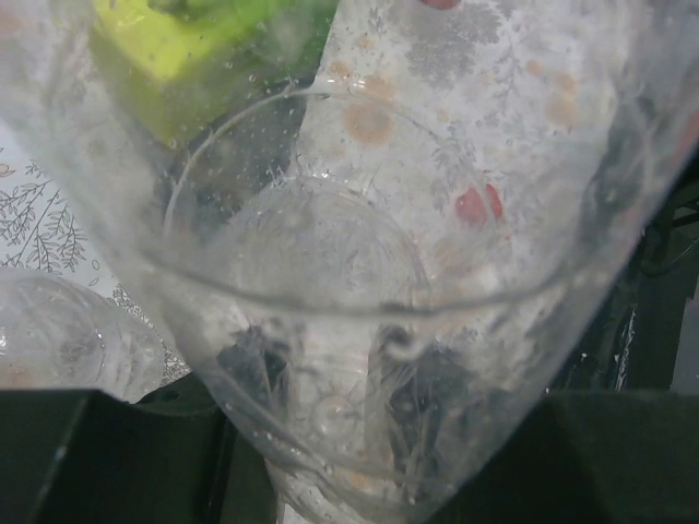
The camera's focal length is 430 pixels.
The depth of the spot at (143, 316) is 12 inches.
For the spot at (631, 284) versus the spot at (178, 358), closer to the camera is the spot at (178, 358).
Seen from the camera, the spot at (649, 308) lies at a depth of 16 inches.
